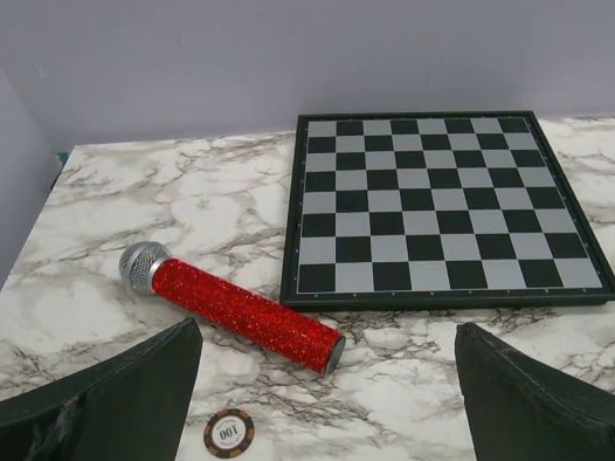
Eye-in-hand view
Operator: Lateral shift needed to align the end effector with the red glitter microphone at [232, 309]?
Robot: 9.3 cm left
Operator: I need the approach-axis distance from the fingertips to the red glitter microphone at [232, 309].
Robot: About 15.3 cm
